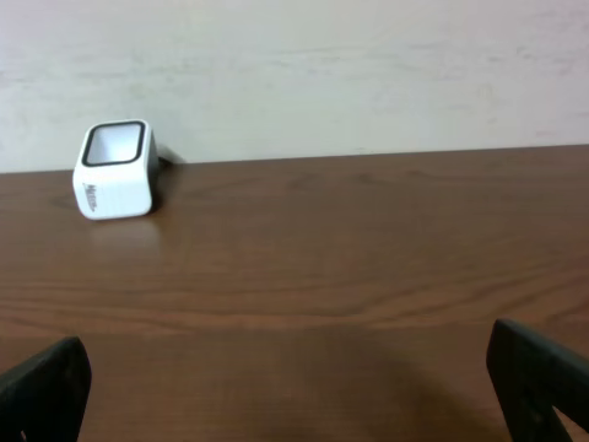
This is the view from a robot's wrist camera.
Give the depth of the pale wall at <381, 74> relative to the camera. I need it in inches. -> 22.0 in
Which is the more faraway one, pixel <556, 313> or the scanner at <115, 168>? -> the scanner at <115, 168>
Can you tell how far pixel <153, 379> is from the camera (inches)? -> 11.1 in
